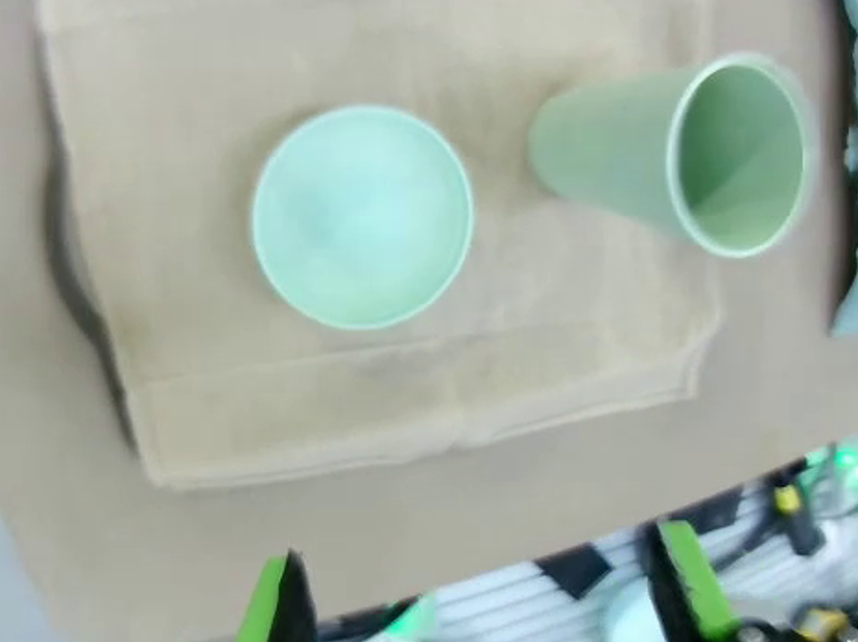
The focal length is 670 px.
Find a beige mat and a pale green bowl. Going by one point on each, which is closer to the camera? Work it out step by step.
Beige mat: pixel (382, 362), depth ~ 42.6 cm
Pale green bowl: pixel (364, 218), depth ~ 37.1 cm
Depths: 37.1 < 42.6
Answer: pale green bowl
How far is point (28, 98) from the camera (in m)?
0.303
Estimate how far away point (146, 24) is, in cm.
31.6
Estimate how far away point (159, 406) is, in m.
0.375
